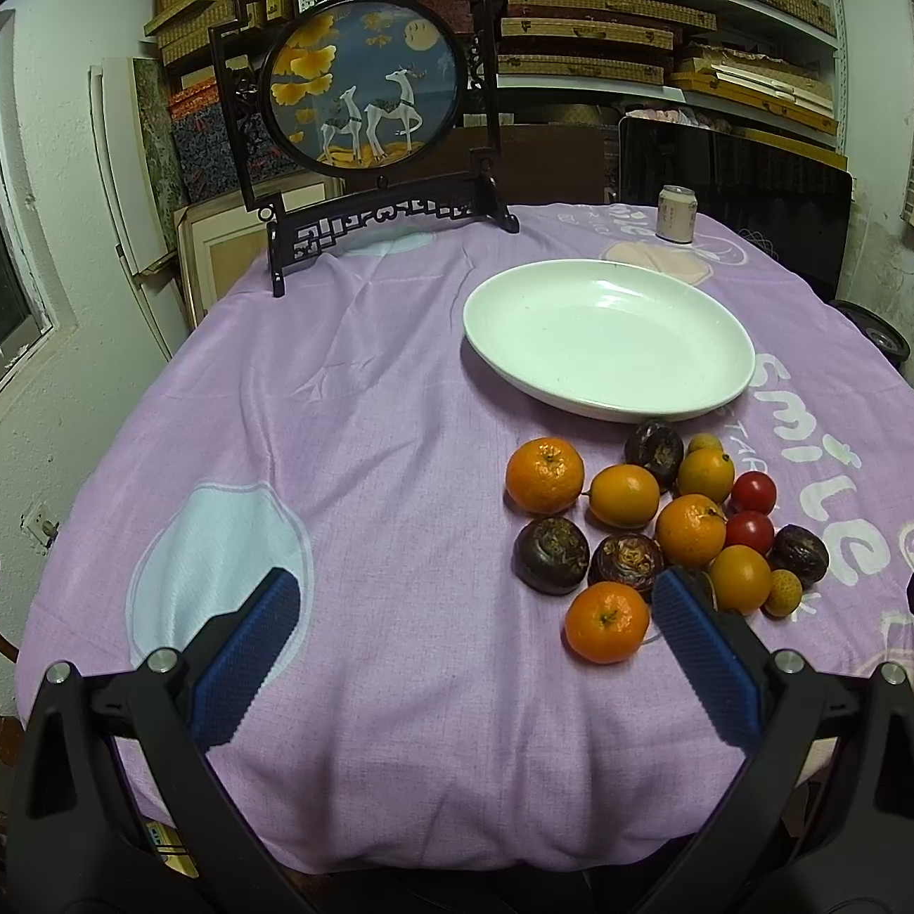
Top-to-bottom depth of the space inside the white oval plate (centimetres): 2.8
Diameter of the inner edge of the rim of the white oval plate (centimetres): 24.6
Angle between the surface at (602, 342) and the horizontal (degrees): 1
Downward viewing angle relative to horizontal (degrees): 46
